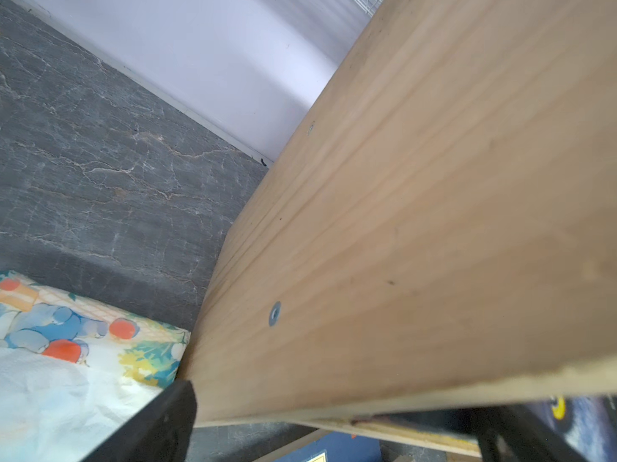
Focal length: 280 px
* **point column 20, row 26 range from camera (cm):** 34.9
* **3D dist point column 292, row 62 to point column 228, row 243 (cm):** 23.5
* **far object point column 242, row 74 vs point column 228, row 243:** point column 242, row 74
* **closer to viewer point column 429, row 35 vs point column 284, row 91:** point column 429, row 35
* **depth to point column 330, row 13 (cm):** 33.4
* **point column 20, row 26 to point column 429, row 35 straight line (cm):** 47.0
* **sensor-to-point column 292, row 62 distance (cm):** 37.9
